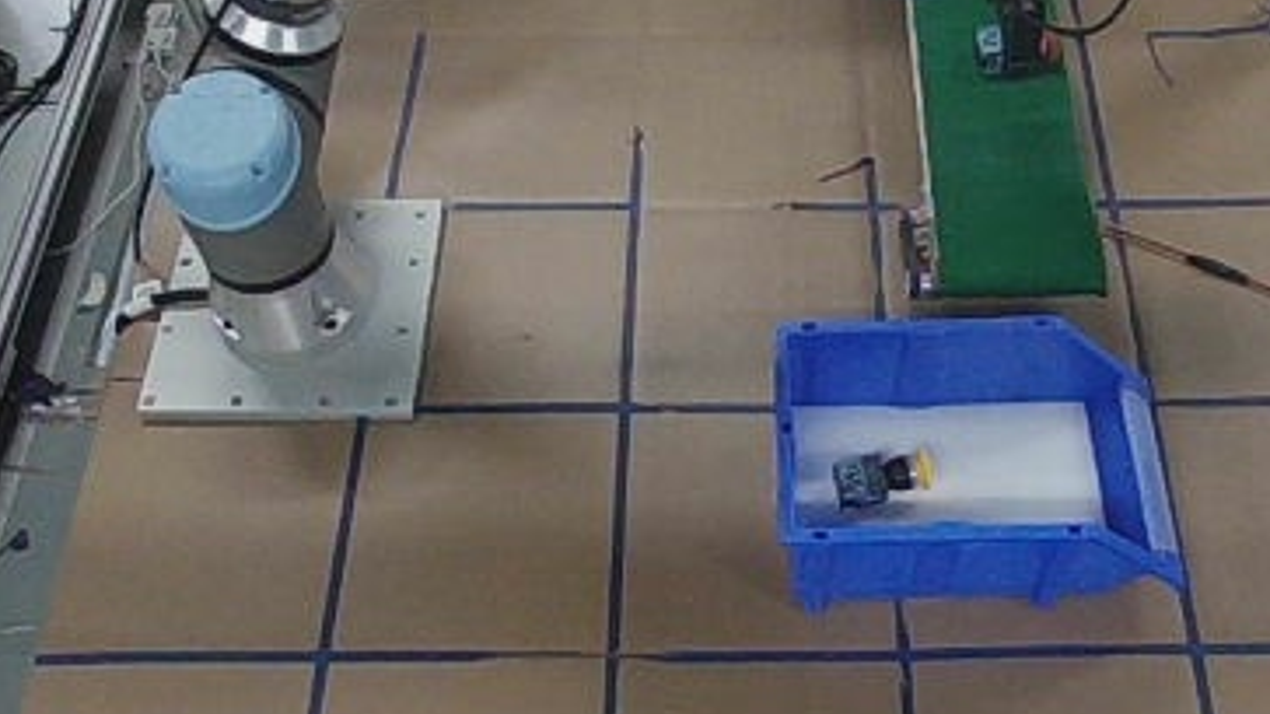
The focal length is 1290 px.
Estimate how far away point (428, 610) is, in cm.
108.4
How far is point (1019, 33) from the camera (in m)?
1.077
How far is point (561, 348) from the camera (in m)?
1.215
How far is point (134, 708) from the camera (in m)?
1.040
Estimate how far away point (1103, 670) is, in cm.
105.2
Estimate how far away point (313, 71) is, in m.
1.109
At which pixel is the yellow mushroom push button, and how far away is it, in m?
(862, 481), 1.079 m
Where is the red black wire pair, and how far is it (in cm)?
(1208, 267), 125.1 cm
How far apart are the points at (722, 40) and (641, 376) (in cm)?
44.4
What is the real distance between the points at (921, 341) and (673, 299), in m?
0.283
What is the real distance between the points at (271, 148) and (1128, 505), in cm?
75.1
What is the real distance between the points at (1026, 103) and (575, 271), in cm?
47.3
